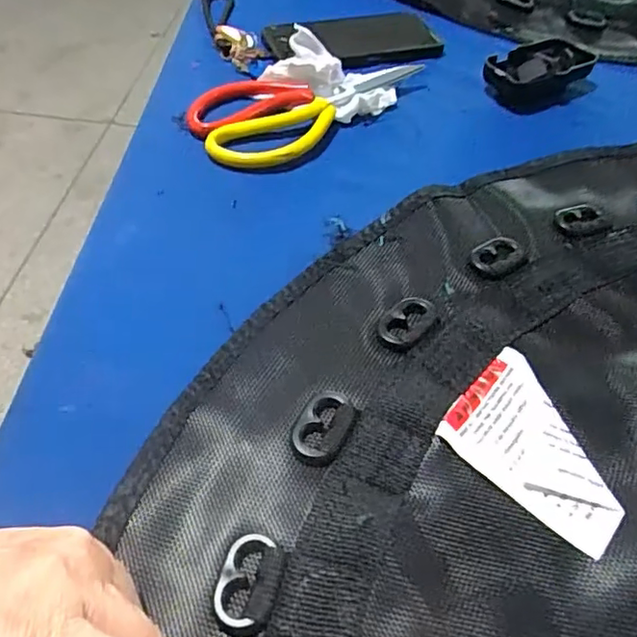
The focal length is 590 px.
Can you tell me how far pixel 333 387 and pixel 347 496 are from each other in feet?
0.194

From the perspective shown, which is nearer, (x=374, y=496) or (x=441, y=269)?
(x=374, y=496)

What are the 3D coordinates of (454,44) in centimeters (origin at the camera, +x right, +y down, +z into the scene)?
(13.4, -26.9, 58.5)

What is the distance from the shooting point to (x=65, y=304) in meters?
0.355

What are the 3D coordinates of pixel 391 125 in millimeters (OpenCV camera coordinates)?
(60, -160, 492)

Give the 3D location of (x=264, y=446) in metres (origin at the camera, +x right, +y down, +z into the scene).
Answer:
(-0.027, 0.064, 0.295)

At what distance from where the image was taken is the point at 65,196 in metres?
1.488

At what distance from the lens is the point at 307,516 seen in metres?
0.271

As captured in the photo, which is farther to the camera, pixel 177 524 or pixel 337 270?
pixel 337 270

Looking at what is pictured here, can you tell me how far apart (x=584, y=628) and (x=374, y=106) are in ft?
1.318

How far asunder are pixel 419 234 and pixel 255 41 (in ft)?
0.934

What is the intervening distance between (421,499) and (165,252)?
22.8 centimetres

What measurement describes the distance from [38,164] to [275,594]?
159.4 cm

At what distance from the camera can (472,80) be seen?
0.541 metres

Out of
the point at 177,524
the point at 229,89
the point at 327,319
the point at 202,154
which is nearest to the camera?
the point at 177,524

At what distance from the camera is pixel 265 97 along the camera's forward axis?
0.494m

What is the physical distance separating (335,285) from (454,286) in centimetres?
7.4

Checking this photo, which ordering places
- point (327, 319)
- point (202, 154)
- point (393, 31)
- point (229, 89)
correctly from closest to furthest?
point (327, 319) < point (202, 154) < point (229, 89) < point (393, 31)

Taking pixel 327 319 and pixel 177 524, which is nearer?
pixel 177 524

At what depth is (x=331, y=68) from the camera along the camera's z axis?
19.71 inches

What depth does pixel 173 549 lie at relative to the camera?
0.259 m

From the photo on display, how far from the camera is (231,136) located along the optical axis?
1.502 feet

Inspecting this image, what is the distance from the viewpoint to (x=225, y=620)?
24.2cm
